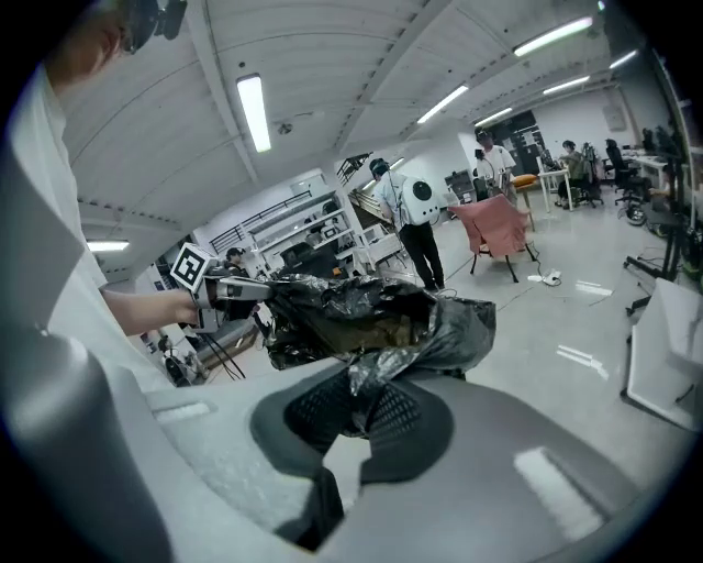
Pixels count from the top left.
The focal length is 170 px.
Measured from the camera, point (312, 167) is 3322 millimetres away.
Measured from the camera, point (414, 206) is 1356 millimetres away.
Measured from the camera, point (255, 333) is 3085 millimetres away.
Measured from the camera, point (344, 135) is 2794 millimetres away.
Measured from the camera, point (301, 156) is 3114 millimetres away.
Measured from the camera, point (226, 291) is 259 millimetres away.
